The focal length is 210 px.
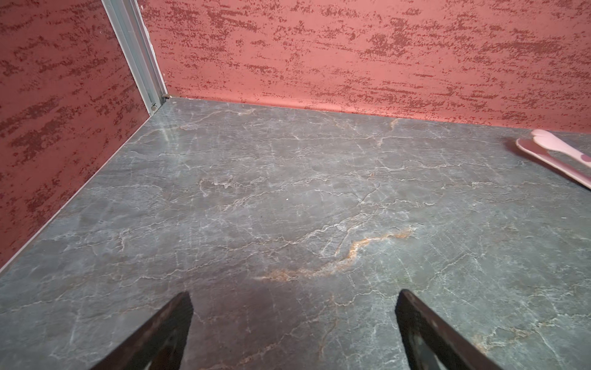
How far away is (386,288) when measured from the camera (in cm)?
18.9

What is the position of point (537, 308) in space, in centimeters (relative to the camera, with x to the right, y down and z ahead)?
(22.1, 10.5, 18.7)

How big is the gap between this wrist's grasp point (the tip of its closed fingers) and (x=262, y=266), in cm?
10.7

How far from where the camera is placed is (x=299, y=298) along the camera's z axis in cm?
17.9

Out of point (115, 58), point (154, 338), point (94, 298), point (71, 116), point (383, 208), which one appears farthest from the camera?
point (115, 58)

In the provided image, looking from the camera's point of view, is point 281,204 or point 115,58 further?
point 115,58

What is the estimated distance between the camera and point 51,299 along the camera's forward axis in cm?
16.5

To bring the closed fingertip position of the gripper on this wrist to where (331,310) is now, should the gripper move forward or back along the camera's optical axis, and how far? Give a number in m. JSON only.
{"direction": "forward", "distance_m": 0.080}

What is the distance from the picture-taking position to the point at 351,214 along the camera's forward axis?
243mm

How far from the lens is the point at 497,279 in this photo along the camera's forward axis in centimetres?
20.2

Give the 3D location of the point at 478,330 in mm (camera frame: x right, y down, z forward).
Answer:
(154, 114, 172)

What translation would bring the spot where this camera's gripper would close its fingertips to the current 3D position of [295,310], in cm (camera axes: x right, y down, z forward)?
(0.2, 4.7, 7.8)

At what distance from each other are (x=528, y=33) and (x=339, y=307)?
1.618 ft

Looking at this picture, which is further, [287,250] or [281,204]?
[281,204]

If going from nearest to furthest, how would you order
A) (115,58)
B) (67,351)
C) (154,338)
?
(154,338), (67,351), (115,58)

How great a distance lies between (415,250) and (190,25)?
0.457m

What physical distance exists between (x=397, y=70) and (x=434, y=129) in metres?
0.122

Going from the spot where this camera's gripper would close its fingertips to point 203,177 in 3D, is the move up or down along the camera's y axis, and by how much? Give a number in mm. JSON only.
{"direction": "up", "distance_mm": 59}

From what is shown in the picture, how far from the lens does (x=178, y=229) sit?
8.42 inches

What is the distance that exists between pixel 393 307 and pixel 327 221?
94mm

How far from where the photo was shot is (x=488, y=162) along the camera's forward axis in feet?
1.082

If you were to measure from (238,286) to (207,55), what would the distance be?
380mm

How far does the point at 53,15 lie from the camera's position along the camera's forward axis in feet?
0.826

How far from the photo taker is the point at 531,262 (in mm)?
218

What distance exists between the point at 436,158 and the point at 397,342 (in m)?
0.268

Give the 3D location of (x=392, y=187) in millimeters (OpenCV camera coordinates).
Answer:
(132, 5, 277)

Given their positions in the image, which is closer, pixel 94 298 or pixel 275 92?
pixel 94 298
